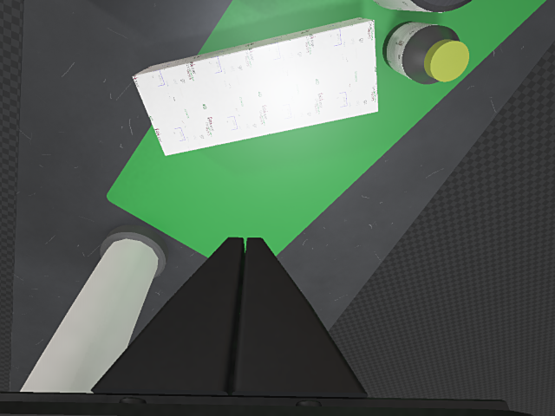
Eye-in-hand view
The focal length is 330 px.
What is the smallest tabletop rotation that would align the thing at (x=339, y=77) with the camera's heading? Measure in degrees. 80
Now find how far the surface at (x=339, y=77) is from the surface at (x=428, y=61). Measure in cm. 7.7
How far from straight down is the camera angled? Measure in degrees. 32
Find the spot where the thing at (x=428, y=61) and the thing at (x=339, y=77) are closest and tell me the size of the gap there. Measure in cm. 2.2
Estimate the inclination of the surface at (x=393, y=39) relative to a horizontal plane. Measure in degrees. 90
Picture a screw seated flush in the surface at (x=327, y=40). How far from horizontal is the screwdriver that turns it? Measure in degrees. 90
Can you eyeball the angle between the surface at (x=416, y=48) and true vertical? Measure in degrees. 28
